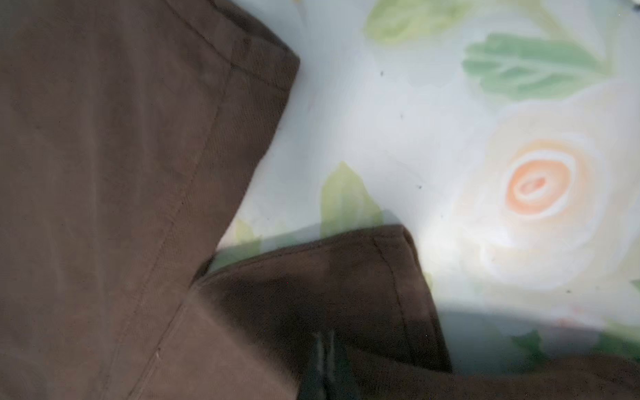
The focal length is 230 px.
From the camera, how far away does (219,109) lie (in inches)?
4.53

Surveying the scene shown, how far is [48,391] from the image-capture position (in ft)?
0.638

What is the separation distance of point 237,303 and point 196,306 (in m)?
0.030

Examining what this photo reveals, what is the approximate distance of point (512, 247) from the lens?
101mm

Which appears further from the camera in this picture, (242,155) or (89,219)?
(89,219)

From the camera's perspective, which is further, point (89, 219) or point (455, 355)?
point (89, 219)

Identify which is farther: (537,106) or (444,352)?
(444,352)

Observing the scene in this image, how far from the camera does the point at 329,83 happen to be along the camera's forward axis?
10.8 centimetres

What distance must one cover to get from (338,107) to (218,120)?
5.9 centimetres

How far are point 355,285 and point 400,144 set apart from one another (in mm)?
67

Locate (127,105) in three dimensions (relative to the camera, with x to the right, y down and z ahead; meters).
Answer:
(-0.105, -0.048, 0.130)

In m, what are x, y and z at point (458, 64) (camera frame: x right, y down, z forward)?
(0.056, -0.052, 0.096)

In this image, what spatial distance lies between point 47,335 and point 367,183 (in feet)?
0.871

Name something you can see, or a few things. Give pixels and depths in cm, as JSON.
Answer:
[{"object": "hem", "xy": [392, 267], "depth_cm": 11.1}]

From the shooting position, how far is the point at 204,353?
14.6cm

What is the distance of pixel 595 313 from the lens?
0.097 m

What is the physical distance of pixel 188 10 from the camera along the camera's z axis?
0.113 m

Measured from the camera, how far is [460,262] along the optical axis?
0.350ft
